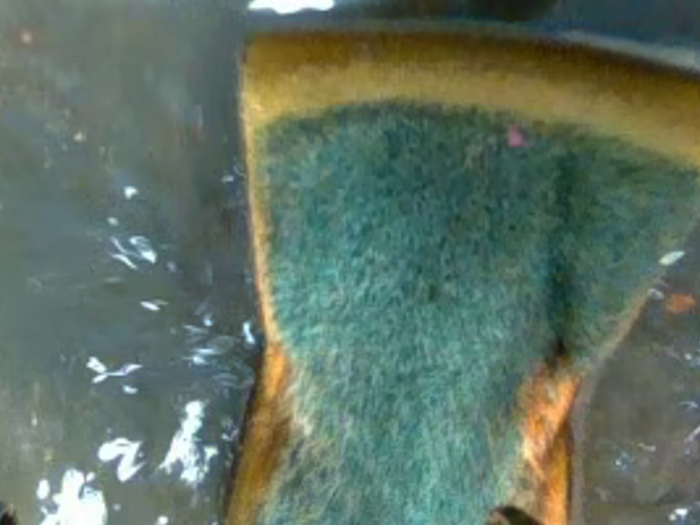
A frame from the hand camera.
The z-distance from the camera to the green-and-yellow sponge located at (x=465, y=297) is 11.3cm.
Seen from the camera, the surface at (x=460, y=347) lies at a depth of 11.5cm.
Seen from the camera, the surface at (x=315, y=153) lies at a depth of 10.8cm.
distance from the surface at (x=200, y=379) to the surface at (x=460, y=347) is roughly 4.5cm
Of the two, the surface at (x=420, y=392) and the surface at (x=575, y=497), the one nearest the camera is the surface at (x=420, y=392).
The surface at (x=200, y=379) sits 13.7cm from the camera.
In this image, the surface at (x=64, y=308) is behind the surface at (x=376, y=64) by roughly 2.7cm.
